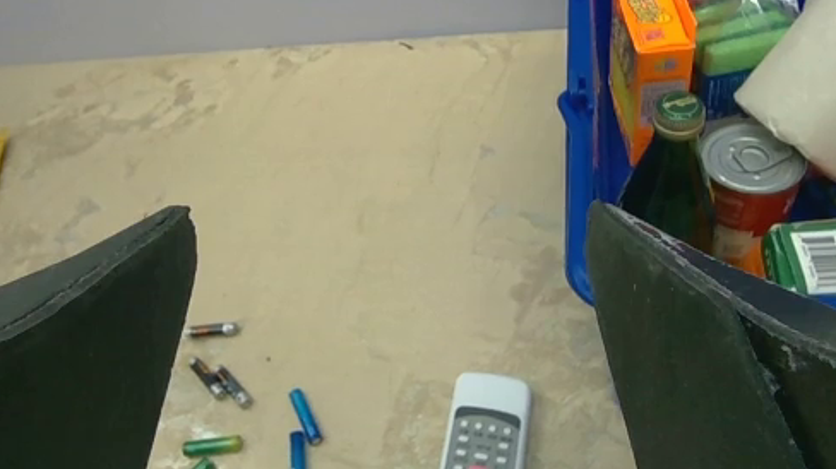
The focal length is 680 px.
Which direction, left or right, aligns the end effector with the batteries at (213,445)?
left
